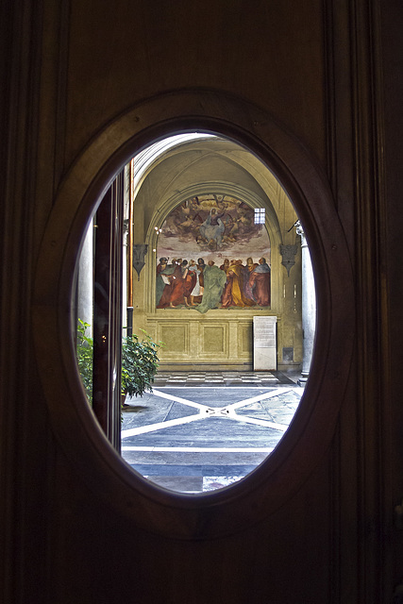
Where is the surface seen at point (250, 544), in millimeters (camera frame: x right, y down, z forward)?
(104, 513, 887)

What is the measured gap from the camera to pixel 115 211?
1784 millimetres

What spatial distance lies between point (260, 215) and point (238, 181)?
3.84 ft

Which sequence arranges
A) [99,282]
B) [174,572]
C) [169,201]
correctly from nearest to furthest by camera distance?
[174,572], [99,282], [169,201]

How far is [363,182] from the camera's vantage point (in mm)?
913

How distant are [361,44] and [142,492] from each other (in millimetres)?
1087

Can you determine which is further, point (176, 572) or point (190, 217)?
point (190, 217)

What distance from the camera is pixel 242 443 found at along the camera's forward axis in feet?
12.6

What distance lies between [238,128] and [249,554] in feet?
3.03

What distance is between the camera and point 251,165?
11.1m

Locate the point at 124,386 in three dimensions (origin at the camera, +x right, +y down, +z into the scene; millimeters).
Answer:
(-889, 970, 4805)

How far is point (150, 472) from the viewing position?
114 inches

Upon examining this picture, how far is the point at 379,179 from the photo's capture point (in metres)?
0.91

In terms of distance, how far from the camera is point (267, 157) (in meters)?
0.94

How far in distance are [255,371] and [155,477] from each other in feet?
29.7

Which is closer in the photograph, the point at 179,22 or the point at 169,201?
the point at 179,22

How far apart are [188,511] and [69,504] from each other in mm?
255

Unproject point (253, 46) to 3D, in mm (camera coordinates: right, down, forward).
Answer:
(118, -583, 955)

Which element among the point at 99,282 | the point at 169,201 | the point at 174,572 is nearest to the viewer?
the point at 174,572

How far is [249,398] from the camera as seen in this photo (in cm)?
683

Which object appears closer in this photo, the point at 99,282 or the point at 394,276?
the point at 394,276

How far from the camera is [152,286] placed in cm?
1205

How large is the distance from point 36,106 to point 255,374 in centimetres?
1044
